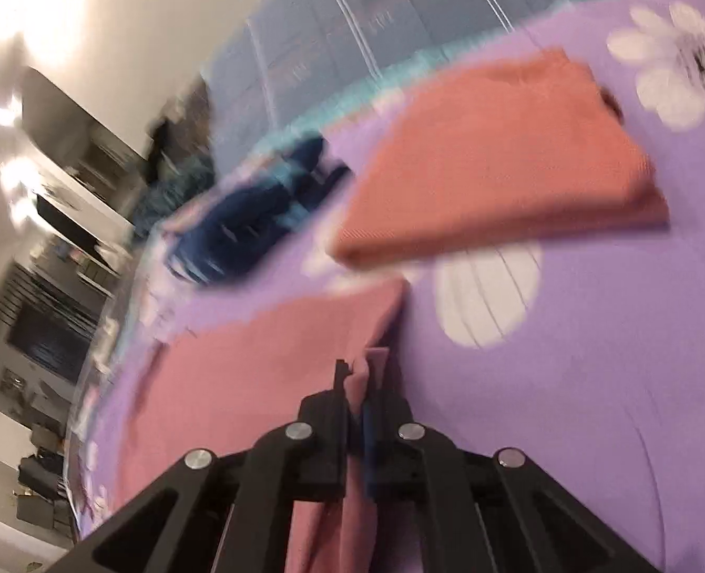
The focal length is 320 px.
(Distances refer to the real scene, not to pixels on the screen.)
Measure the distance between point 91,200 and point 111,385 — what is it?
276.6 cm

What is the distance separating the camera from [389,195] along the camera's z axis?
0.629 feet

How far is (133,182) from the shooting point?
3.10m

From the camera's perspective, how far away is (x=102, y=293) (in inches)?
141.33

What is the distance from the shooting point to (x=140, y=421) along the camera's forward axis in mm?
332

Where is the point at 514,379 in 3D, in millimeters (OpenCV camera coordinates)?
(60, 34, 105)

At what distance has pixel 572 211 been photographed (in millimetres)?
113

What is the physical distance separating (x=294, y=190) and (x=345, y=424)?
0.31m

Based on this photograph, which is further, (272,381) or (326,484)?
(272,381)

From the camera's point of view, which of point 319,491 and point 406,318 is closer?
point 319,491

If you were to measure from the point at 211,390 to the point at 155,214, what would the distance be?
1102 mm

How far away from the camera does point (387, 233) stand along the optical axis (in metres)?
0.17

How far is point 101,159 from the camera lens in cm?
295.7

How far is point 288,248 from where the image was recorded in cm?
29.9

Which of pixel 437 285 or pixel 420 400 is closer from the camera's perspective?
pixel 420 400

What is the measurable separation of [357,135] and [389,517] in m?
0.52

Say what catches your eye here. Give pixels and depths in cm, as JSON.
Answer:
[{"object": "bedspread", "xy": [615, 372], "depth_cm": 8.0}, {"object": "folded orange garment", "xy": [499, 162], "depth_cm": 15.2}, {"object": "pink garment", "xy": [257, 362], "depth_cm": 22.0}, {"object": "crumpled navy garment", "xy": [247, 215], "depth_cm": 31.5}]

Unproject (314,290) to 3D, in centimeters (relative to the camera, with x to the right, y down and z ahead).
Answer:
(-2.5, 0.3, 21.7)
